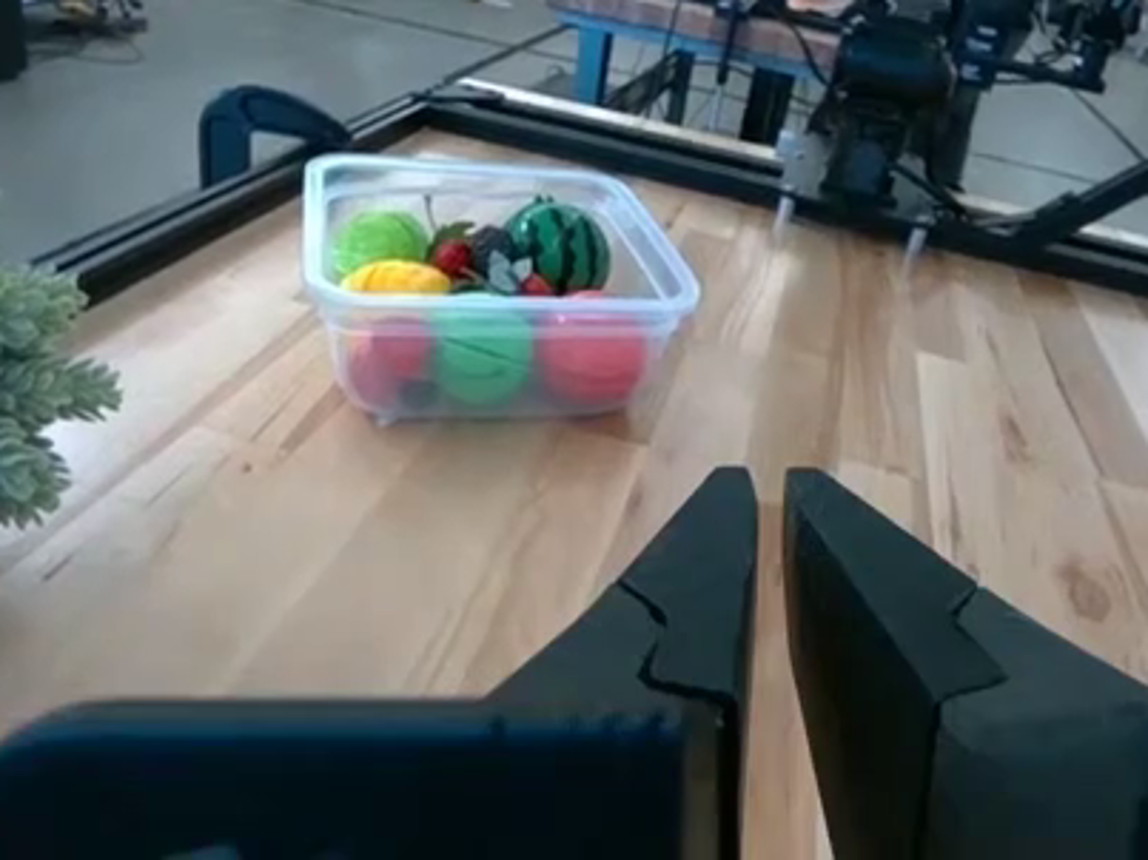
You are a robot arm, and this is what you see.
(1) Am I right that the red ball seen at (588, 345) is wider than 0.02m? (Y/N)
Solution: Y.
(2) How much distance separates the camera from the red ball seen at (588, 345) (meters)? A rough figure will do.
Solution: ~0.40m.
